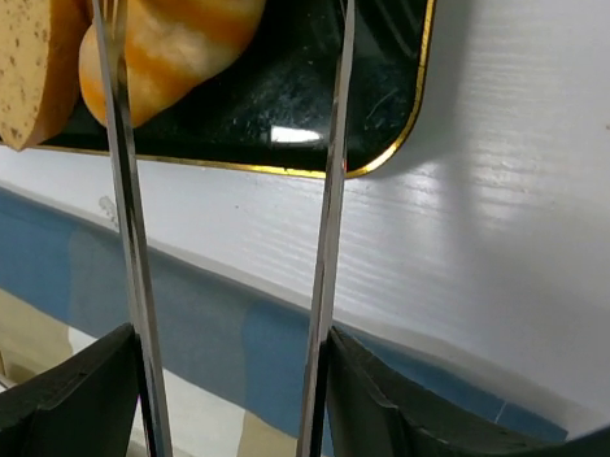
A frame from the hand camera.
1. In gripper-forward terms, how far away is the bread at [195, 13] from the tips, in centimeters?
Approximately 11.8 cm
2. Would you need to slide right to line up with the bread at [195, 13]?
No
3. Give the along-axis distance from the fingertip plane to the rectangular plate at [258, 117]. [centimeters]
Approximately 12.3 cm
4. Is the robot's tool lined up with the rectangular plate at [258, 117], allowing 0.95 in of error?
Yes
